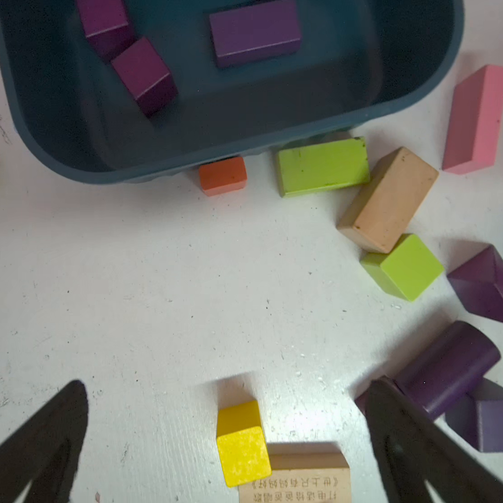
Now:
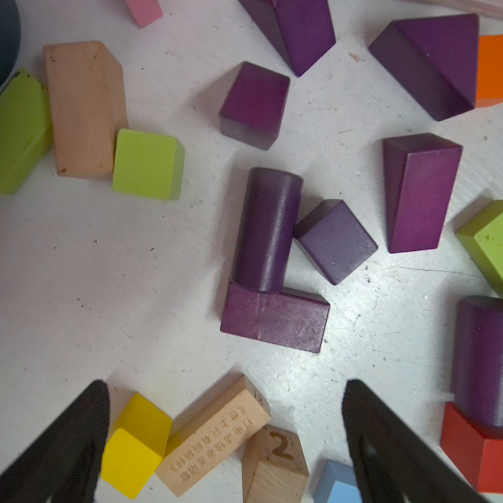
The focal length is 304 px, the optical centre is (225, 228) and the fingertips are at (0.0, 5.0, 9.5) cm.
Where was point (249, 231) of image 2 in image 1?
[440, 363]
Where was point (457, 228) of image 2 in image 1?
out of view
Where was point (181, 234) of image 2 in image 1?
[370, 317]
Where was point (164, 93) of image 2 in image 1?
[427, 221]
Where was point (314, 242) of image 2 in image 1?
[485, 412]
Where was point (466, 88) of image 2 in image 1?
out of view
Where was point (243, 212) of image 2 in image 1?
[439, 344]
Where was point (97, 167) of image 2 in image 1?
[380, 243]
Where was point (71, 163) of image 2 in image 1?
[365, 227]
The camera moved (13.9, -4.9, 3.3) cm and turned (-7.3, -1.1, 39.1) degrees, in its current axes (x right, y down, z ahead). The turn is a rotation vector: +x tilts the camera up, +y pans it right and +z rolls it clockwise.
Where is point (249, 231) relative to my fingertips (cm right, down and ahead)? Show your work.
In image 1: (440, 363)
Lens distortion: small
Without the rotation = (440, 363) rotated by (7.3, 1.1, -39.1) degrees = (470, 159)
Disparity in x = 470 − 249 = 221 px
Pixels from centre = 470 − 225 = 245 px
Depth = (focal length × move right − pixels from centre × move ahead) / disparity = (304 × 13.9 − 245 × 3.3) / 221 = (4225.6 − 808.5) / 221 = 3417.1 / 221 = 15.5 cm
Right of the camera = (x − centre x) × depth / focal length = (249 − 225) × 15.5 / 304 = 1.2 cm
Down from the camera = (y − centre y) × depth / focal length = (231 − 228) × 15.5 / 304 = 0.2 cm
Offset = (right, down, depth) − fingertips = (1.2, 0.2, 15.5) − (0.0, 5.0, 9.5) = (1.2, -4.8, 6.0) cm
Would closing now pinch that exact spot? no
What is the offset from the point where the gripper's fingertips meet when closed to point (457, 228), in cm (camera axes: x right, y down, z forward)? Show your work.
In image 1: out of view, so can't triangulate
Depth by eye ≈ 17.9 cm
Right of the camera = (x − centre x) × depth / focal length = (457 − 225) × 17.9 / 304 = 13.7 cm
Down from the camera = (y − centre y) × depth / focal length = (228 − 228) × 17.9 / 304 = 0.0 cm
Offset = (right, down, depth) − fingertips = (13.7, 0.0, 17.9) − (0.0, 5.0, 9.5) = (13.7, -5.0, 8.4) cm
Would closing now pinch that exact spot? no
